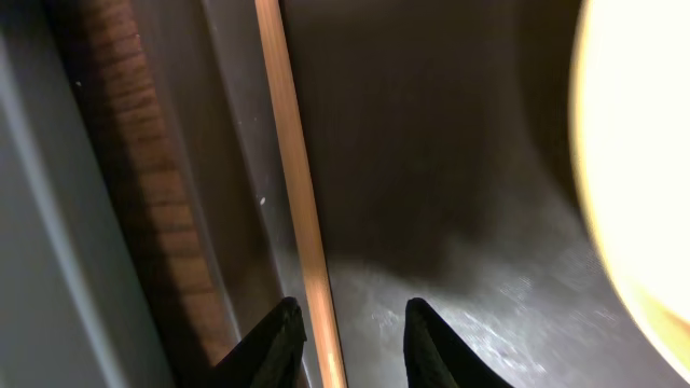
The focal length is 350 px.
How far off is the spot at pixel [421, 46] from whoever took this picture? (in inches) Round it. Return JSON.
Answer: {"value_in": 4}
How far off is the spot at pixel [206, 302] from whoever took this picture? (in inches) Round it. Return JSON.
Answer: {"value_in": 5}
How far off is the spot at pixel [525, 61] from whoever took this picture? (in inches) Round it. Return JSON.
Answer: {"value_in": 4}
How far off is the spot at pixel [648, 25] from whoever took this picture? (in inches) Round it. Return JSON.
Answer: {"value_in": 3}
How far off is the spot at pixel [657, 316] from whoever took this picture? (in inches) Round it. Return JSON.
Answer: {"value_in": 3}
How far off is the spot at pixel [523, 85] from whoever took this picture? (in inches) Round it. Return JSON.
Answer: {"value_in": 4}
